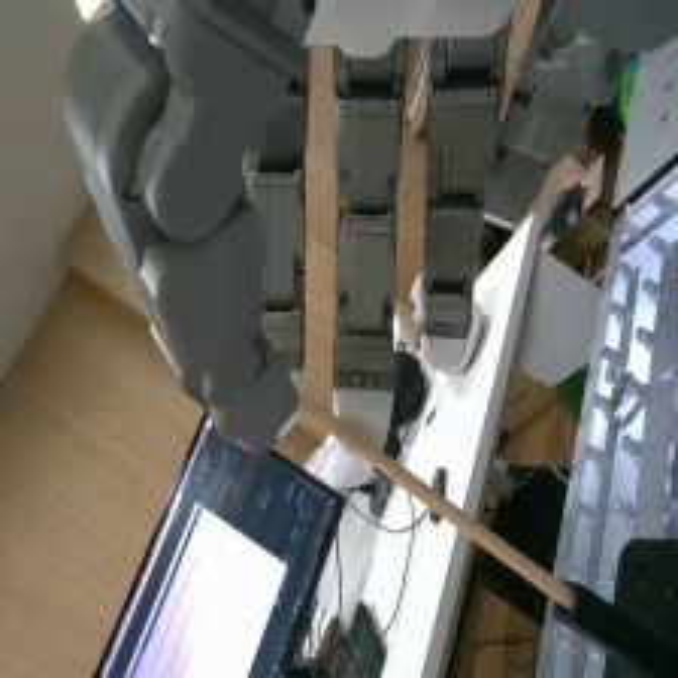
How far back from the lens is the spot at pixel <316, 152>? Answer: About 303.2cm.
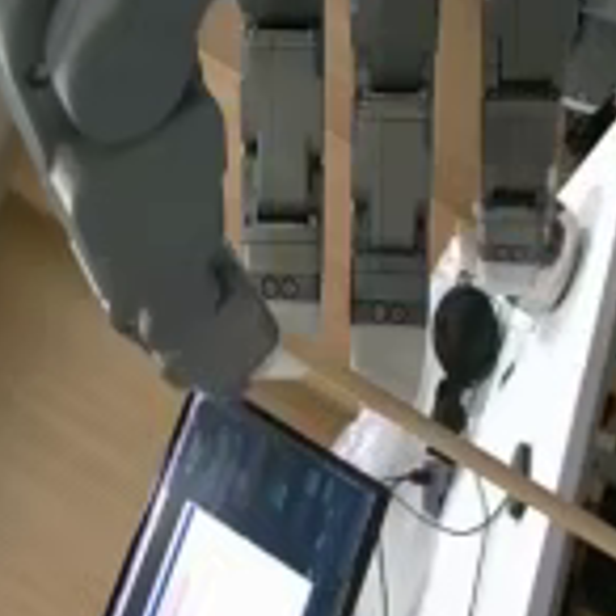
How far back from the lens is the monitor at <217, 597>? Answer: About 83.9cm.
